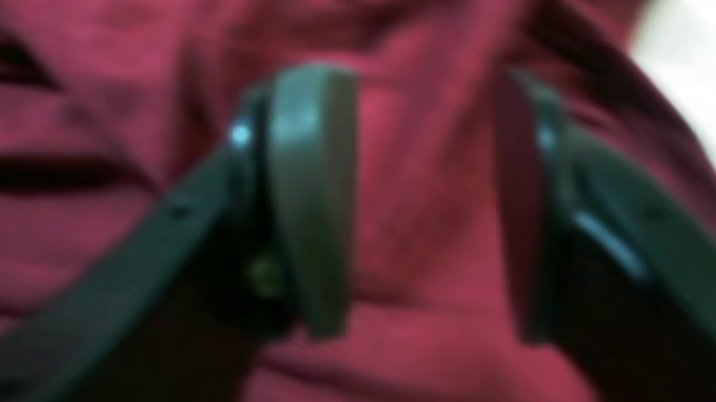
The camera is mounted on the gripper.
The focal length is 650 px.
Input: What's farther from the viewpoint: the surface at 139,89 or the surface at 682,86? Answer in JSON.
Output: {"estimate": "surface at 682,86"}
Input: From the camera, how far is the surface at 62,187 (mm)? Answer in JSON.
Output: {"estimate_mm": 191}
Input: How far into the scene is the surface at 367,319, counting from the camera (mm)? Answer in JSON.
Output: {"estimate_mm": 184}
